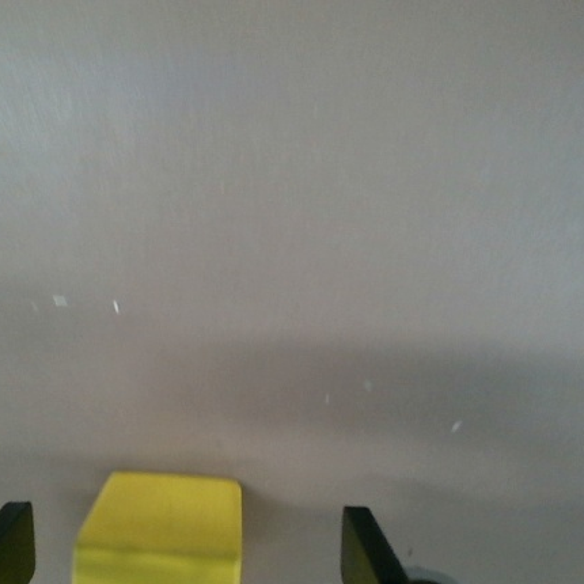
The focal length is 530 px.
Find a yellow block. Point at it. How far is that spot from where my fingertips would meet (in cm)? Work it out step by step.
Where the fingertips would meet: at (192, 519), depth ≈ 16.4 cm
Yellow block: at (159, 543), depth ≈ 15.8 cm
Forward = object depth - fingertip depth = 15.8 - 16.4 = -0.6 cm
Right of the fingertips ≈ -1.0 cm
Down from the fingertips ≈ 0.5 cm
Distance = √(forward² + right² + down²) = √((-0.6)² + (-1.0)² + 0.5²) = 1.3 cm
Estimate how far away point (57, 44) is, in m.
0.175
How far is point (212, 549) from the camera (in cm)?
15.8
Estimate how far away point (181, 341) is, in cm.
19.0
